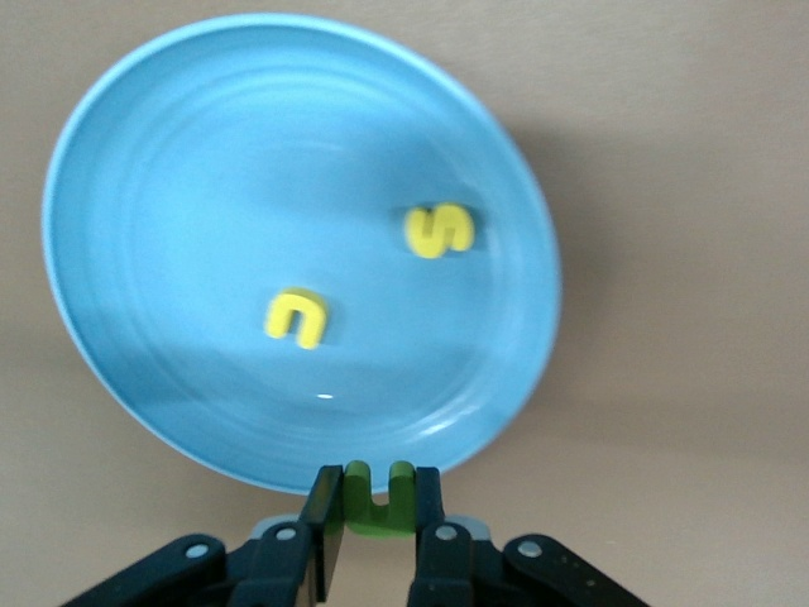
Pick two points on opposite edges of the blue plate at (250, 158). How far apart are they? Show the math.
Real size ≈ 19.0 cm
Edges: (46, 252), (556, 252)
Size in the image = 556 - 46 = 510 px
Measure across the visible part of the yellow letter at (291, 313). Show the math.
Real size ≈ 2.5 cm
Edges: (269, 306), (325, 325)
Size in the image = √((325 - 269)² + (325 - 306)²) = 59 px
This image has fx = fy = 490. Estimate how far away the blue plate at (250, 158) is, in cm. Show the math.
Depth = focal length × real size / size in the image = 490 × 19.0 / 510 = 18.3 cm
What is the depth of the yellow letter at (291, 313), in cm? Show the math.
Depth = focal length × real size / size in the image = 490 × 2.5 / 59 = 20.8 cm
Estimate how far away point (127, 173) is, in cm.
18.4
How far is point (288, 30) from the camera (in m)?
0.157
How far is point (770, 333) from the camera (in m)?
0.207
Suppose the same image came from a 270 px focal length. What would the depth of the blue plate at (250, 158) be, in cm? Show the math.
Depth = focal length × real size / size in the image = 270 × 19.0 / 510 = 10.1 cm
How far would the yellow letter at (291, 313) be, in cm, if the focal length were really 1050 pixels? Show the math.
Depth = focal length × real size / size in the image = 1050 × 2.5 / 59 = 44.5 cm
